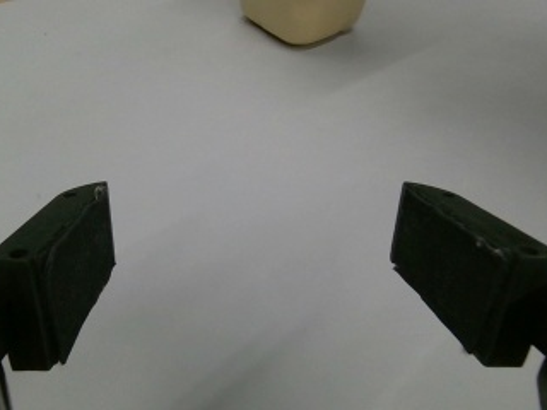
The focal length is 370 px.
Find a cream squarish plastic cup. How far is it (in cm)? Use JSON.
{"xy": [301, 21], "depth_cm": 27.5}
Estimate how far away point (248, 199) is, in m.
0.198
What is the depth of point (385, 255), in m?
0.182
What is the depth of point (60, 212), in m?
0.083
